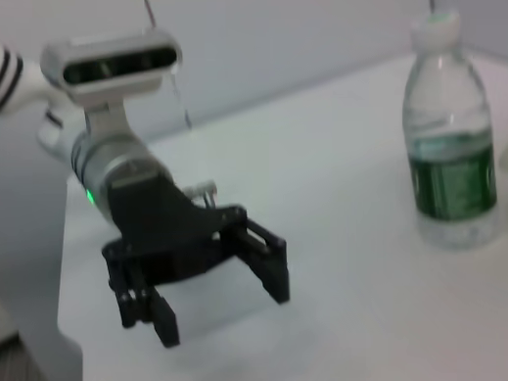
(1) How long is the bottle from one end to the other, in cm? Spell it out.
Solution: eighteen centimetres
